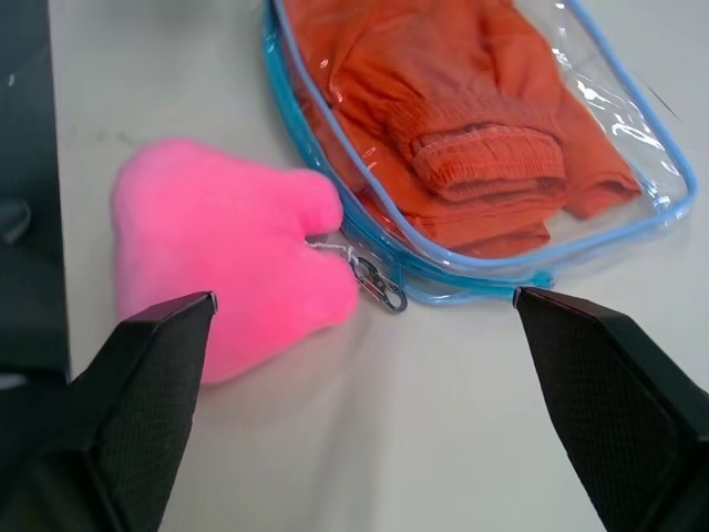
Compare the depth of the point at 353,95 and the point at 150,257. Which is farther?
the point at 353,95
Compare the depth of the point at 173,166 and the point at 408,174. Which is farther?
the point at 408,174
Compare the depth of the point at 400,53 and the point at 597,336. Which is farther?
the point at 400,53
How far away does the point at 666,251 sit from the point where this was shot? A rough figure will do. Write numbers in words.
twenty-five centimetres
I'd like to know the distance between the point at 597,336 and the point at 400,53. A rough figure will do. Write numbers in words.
twenty-two centimetres
